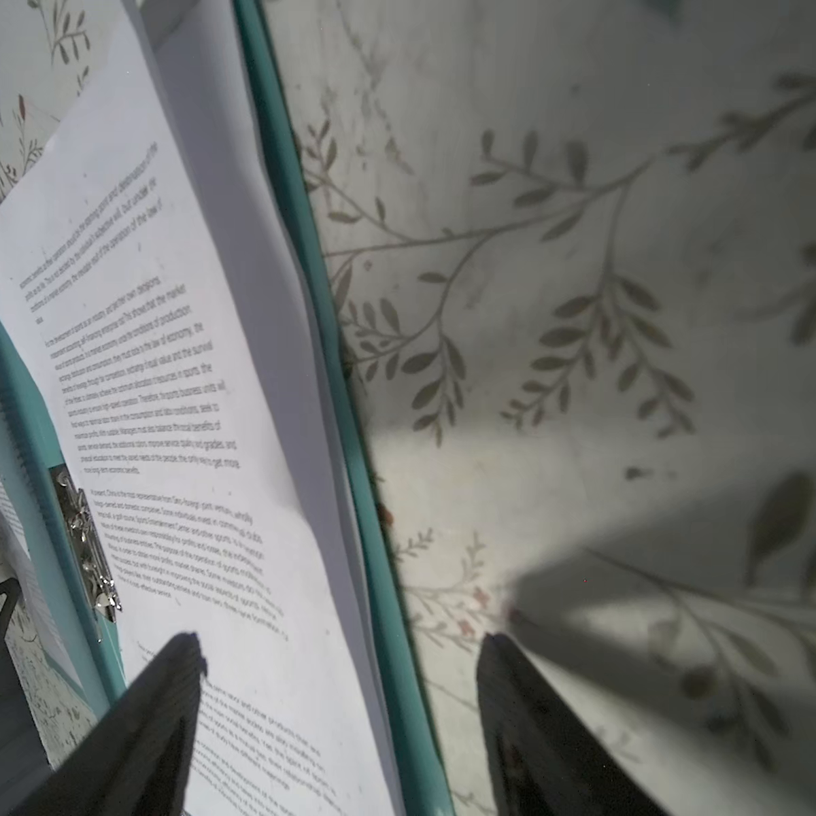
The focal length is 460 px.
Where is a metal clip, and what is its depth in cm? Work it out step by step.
Position in the image: (81, 531)
Opposite edges: (59, 465), (111, 621)
Size in the image = sqrt((111 - 59)**2 + (621 - 465)**2) = 164 px
Actual size ~ 9.0 cm
Distance from the camera = focal length * actual size / size in the image = 460 * 9.0 / 164 = 25.2 cm
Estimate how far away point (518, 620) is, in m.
0.096
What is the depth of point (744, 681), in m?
0.072
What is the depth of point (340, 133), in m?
0.094
